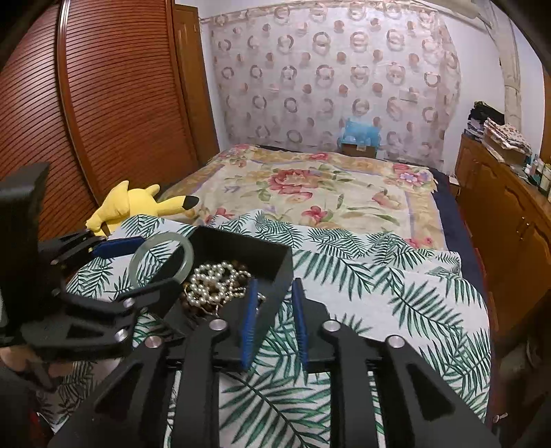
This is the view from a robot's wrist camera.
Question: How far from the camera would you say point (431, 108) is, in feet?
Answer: Close to 3.9 feet.

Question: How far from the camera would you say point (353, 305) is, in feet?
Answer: Close to 0.7 feet.

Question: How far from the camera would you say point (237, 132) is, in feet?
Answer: Close to 6.9 feet.

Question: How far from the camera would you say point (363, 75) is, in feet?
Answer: Close to 4.3 feet.

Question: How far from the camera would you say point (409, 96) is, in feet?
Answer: Close to 4.0 feet.

